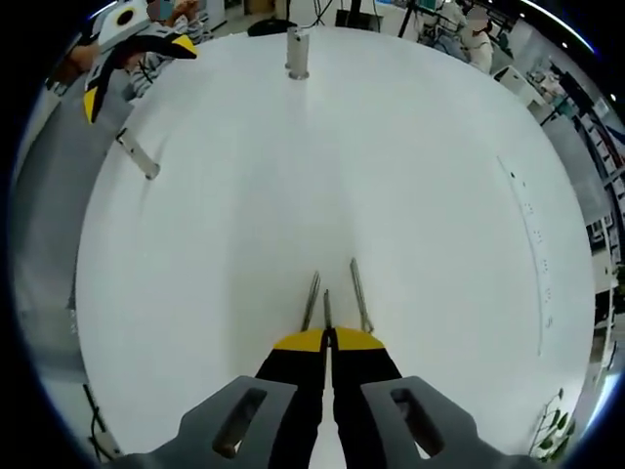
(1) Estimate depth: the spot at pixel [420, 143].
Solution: 182 mm
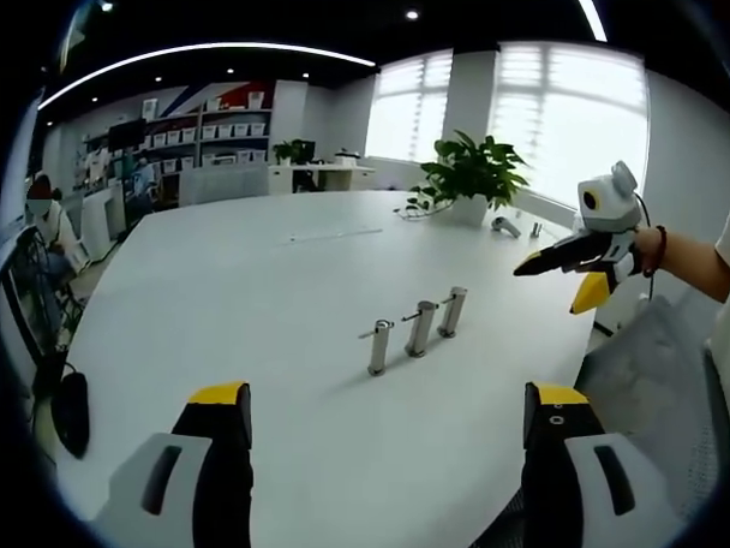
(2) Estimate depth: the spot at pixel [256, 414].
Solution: 187 mm
